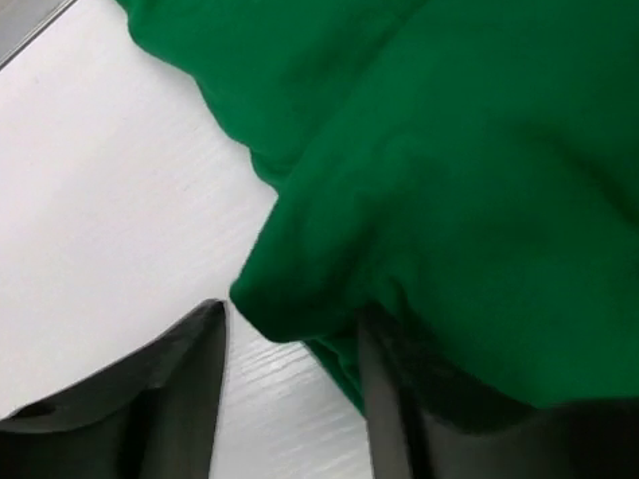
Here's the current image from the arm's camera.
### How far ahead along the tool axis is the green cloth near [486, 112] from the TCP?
2.2 cm

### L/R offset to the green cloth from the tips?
Right by 4.7 cm

